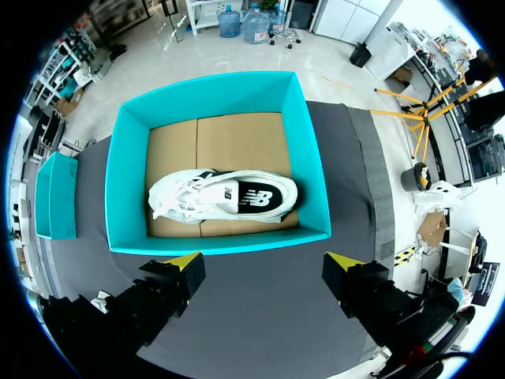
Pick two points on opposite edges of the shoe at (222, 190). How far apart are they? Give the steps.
Real size ≈ 7.5 cm
Endpoints: (222, 171), (222, 219)
Size in pixels = 219 − 171 = 48 px
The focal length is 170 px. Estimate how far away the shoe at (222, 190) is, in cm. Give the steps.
Depth = focal length × real size ÷ size in pixels = 170 × 7.5 ÷ 48 = 26.6 cm
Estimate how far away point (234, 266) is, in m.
0.332
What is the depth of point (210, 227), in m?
0.333
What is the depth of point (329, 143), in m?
0.386
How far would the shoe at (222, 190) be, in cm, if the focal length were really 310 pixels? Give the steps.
Depth = focal length × real size ÷ size in pixels = 310 × 7.5 ÷ 48 = 48.4 cm
